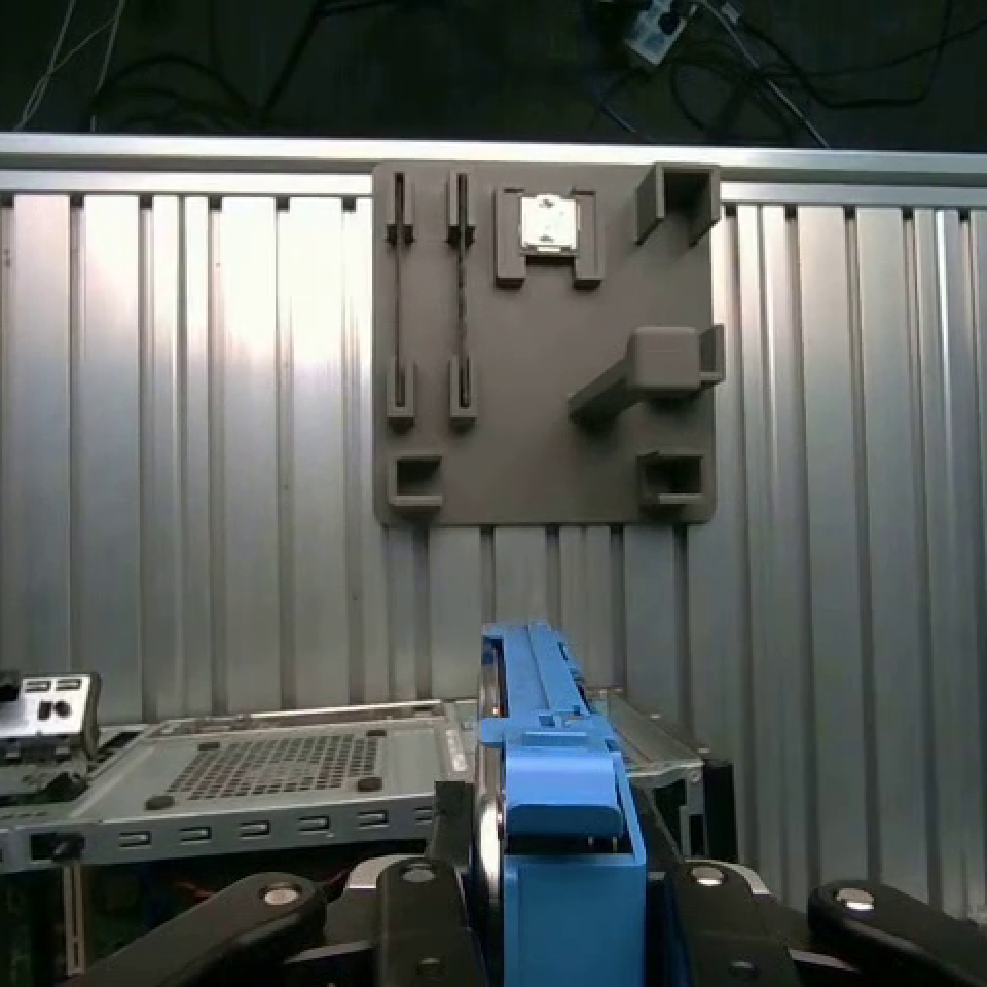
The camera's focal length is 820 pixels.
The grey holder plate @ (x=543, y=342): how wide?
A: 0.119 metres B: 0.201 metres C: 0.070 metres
B

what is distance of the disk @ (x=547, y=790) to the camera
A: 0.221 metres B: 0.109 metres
B

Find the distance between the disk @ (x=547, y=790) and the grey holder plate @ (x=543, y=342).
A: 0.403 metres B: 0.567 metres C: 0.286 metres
A

